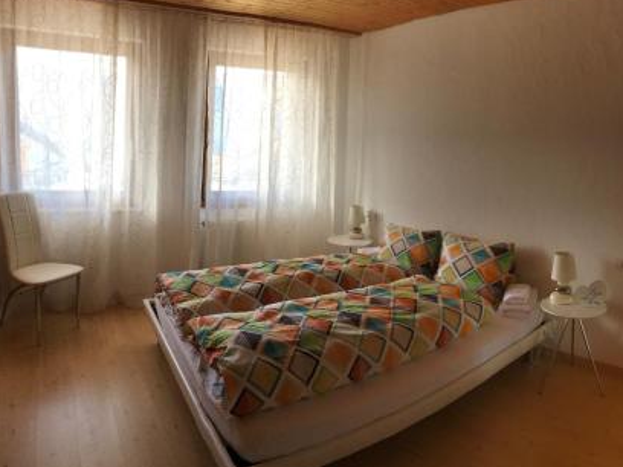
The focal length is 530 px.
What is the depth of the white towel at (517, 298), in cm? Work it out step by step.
Endpoints: (502, 298), (537, 298)
Physical size ≈ 21.6 cm
Apparent size = 537 - 502 = 35 px
Distance from the camera = focal length × physical size / apparent size = 530 × 21.6 / 35 = 327.1 cm
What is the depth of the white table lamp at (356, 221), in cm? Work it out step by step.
Endpoints: (357, 204), (356, 238)
Physical size ≈ 30.6 cm
Apparent size = √((357 - 356)² + (238 - 204)²) = 34 px
Distance from the camera = focal length × physical size / apparent size = 530 × 30.6 / 34 = 477.0 cm
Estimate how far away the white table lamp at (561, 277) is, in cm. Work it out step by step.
Endpoints: (565, 251), (560, 305)
Physical size ≈ 32.8 cm
Apparent size = √((565 - 560)² + (305 - 251)²) = 54 px
Distance from the camera = focal length × physical size / apparent size = 530 × 32.8 / 54 = 321.9 cm
